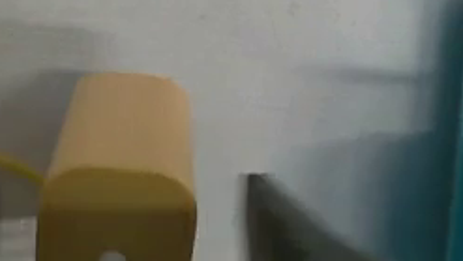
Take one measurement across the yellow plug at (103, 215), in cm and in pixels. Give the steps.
Real size ~ 2.6 cm
Opposite edges: (40, 211), (196, 223)
Size in pixels = sqrt((196 - 40)**2 + (223 - 211)**2) = 156 px
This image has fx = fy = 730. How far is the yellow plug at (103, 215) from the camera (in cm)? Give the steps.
Distance from the camera = focal length * real size / size in pixels = 730 * 2.6 / 156 = 12.2 cm
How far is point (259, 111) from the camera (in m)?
0.205
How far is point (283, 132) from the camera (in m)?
0.211
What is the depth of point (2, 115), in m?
0.164
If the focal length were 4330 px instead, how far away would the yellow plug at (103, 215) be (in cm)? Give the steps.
Distance from the camera = focal length * real size / size in pixels = 4330 * 2.6 / 156 = 72.2 cm
